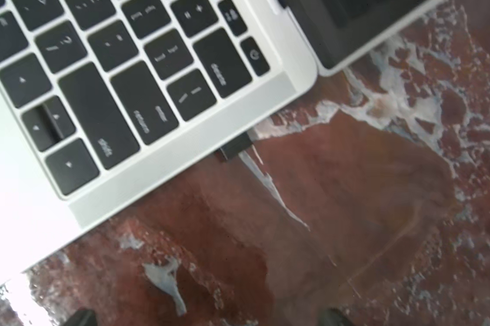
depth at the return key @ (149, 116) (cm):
12.3
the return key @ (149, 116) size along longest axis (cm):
3.0
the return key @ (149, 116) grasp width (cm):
1.6
